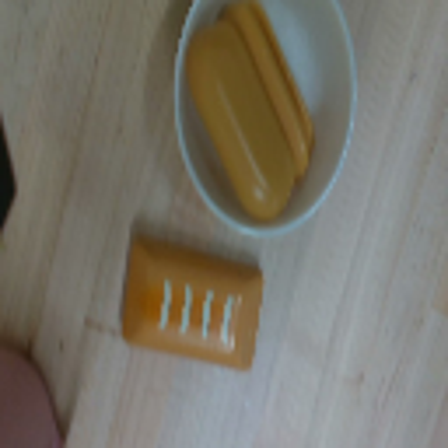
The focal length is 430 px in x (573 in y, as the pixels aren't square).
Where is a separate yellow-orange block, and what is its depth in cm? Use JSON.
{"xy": [194, 306], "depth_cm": 29.0}
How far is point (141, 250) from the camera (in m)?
0.292
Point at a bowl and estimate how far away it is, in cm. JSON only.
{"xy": [334, 106], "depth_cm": 29.5}
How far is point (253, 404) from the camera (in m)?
0.324
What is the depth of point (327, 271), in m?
0.320
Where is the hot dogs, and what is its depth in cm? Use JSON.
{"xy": [250, 106], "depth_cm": 26.7}
